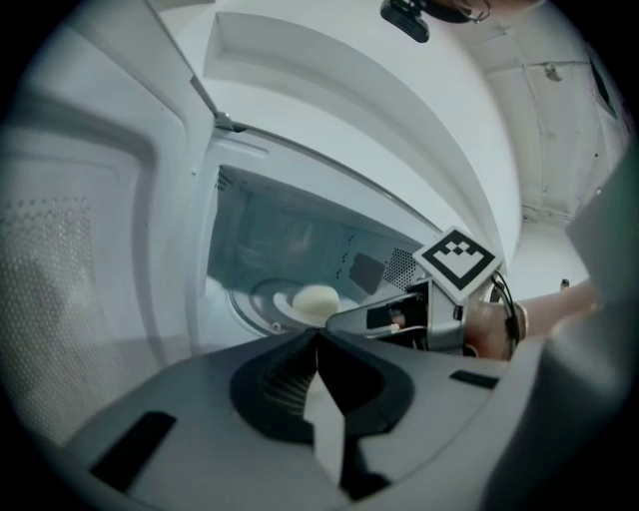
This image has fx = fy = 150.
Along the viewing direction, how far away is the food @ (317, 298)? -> 23.3 cm
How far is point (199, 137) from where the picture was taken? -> 6.1 cm
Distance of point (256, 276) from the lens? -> 32.1 cm
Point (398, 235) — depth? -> 19.0 cm
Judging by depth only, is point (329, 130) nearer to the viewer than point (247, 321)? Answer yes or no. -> no
